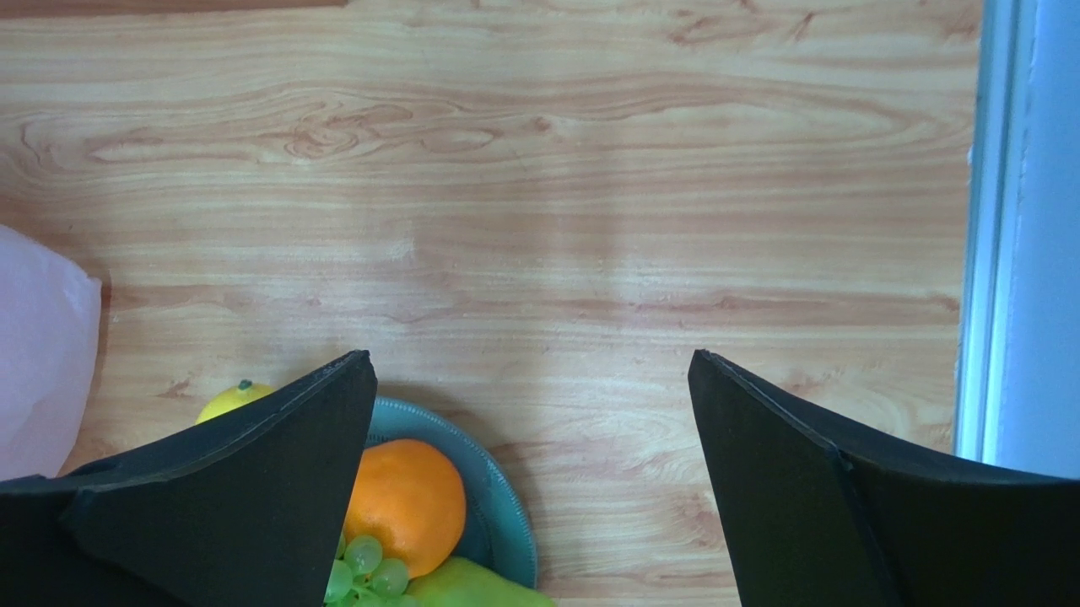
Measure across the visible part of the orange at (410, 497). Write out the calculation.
Real span ≈ 5.6 cm
Edge pixels: (382, 545), (438, 451)
Span in the image = √((438 − 382)² + (545 − 451)²) = 109 px
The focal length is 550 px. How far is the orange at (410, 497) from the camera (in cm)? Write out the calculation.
Depth = focal length × real span ÷ span in the image = 550 × 5.6 ÷ 109 = 28.3 cm
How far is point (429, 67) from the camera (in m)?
0.331
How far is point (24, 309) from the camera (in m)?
0.348
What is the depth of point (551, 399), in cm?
35.0
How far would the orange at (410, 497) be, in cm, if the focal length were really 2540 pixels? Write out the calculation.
Depth = focal length × real span ÷ span in the image = 2540 × 5.6 ÷ 109 = 130.5 cm
